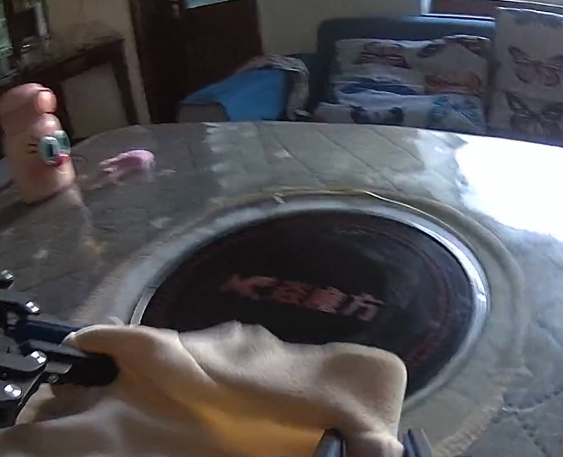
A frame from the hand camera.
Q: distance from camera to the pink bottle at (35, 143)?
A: 57.4 centimetres.
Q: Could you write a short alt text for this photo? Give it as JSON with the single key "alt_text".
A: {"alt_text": "A robot gripper beside a beige cloth on a table with a dark round center, with a sofa in the background."}
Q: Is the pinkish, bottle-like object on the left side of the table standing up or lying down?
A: It is standing upright.
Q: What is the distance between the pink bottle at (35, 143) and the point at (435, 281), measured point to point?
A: 52.8 centimetres.
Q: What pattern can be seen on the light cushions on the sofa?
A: The cushions have a butterfly pattern.
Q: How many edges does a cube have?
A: A cube has 12 edges.
